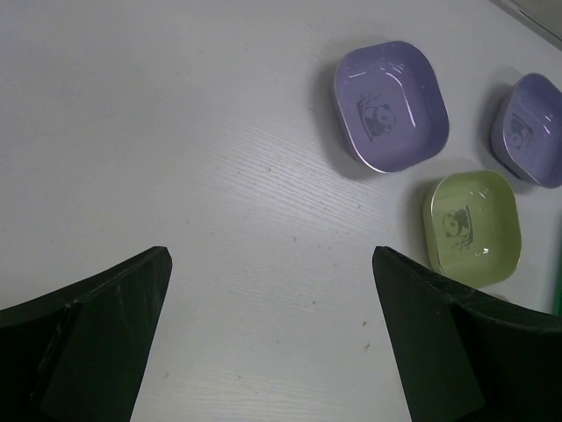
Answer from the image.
Estimate the straight-line distance from the gripper tips to the lavender dish located at (391, 109).
1) 130.3 cm
2) 66.3 cm
3) 33.8 cm
3
